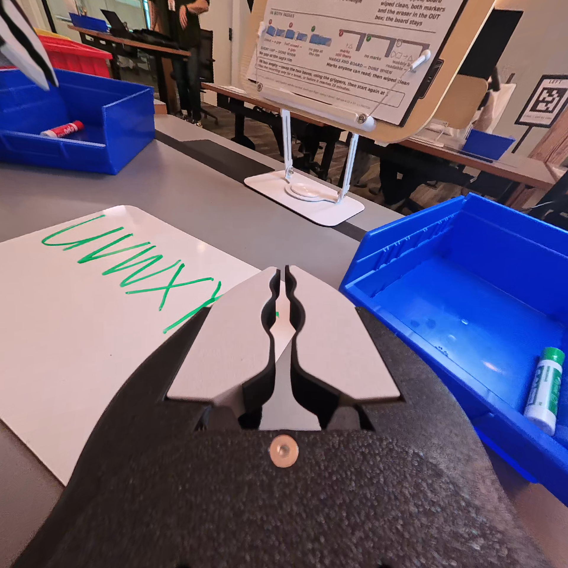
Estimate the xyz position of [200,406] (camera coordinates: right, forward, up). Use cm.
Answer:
(-2.2, 6.2, -3.2)

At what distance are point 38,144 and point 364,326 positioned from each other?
0.54 meters

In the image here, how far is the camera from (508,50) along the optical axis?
4.03m

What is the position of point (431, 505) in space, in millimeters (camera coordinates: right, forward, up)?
(26, 42, -39)

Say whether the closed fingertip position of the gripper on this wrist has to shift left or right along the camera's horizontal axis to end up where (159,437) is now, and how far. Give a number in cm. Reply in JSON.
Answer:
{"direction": "left", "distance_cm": 2.9}

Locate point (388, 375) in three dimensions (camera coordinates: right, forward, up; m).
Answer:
(0.030, 0.069, -0.027)

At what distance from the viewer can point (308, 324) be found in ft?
0.29

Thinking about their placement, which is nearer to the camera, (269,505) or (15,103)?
(269,505)

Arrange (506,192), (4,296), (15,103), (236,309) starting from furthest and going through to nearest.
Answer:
(506,192), (15,103), (4,296), (236,309)

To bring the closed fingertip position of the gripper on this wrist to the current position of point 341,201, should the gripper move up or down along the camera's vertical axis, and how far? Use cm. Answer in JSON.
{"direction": "up", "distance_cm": 16.8}

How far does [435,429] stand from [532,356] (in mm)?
327

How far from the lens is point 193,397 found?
64mm

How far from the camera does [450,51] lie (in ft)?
0.91

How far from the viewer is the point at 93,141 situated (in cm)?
51.5

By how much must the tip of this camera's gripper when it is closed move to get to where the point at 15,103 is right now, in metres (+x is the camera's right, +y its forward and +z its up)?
(-0.490, 0.291, 0.322)

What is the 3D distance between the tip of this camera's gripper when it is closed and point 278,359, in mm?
104

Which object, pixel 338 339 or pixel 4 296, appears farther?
pixel 4 296

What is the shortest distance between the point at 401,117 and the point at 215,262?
12.01 inches

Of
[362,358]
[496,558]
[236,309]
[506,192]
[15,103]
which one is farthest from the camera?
[506,192]

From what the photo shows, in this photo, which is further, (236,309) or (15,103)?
(15,103)

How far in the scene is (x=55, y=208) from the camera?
323mm

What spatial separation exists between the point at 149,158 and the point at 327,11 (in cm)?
40.7

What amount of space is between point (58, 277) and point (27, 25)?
1.336ft

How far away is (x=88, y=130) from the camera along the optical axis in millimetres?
552

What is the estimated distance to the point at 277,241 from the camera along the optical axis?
35.6cm

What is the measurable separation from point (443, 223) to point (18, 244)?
1.713 feet

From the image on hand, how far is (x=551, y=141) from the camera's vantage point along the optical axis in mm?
1708
